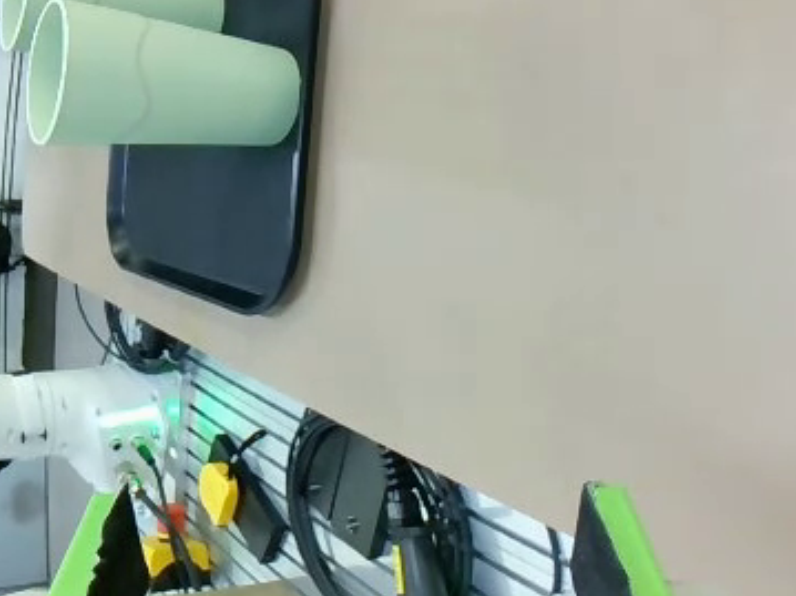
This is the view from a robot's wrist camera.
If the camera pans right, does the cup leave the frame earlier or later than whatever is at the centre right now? Earlier.
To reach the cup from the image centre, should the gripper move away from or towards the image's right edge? Away from.
